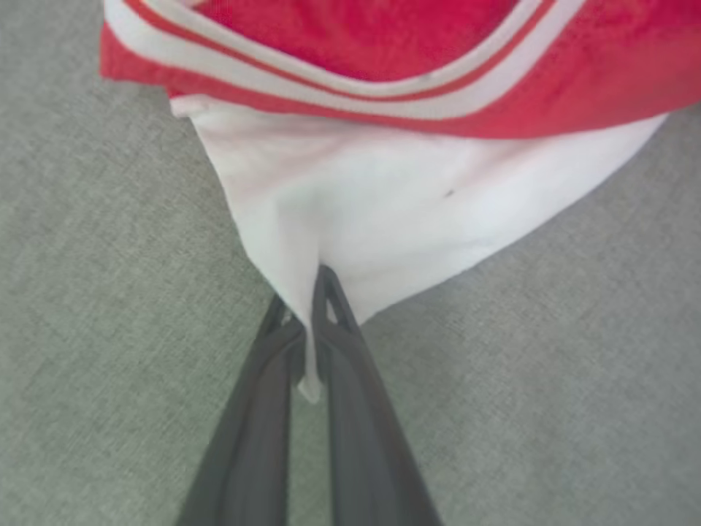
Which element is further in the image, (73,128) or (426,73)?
(73,128)

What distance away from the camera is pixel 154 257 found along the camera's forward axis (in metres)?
0.108

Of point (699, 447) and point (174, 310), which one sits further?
point (699, 447)

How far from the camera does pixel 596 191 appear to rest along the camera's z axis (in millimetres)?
118

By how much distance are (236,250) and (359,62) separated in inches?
2.50

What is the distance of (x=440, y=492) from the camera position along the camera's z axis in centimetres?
11.7

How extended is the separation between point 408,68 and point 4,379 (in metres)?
0.155

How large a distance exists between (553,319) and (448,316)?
0.034 metres

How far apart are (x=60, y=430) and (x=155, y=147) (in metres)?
0.097

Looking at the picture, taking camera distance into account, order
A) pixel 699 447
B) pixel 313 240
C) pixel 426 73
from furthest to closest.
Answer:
pixel 699 447
pixel 313 240
pixel 426 73

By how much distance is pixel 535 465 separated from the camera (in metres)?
0.120

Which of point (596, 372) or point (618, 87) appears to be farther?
point (596, 372)

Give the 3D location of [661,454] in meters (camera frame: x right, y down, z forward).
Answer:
(0.107, 0.066, 0.126)

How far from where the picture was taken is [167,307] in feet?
0.354

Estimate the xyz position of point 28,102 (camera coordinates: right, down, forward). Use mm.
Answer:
(-109, -54, 107)

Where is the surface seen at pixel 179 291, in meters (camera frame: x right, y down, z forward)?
(-0.054, 0.009, 0.108)

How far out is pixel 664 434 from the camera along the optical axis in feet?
0.413

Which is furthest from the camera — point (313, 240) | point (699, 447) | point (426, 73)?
point (699, 447)

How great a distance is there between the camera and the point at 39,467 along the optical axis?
106mm

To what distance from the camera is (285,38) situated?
0.255 ft

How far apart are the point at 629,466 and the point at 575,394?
0.114 ft

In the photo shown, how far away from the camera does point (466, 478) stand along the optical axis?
0.385 feet

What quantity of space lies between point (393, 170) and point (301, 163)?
0.027 m
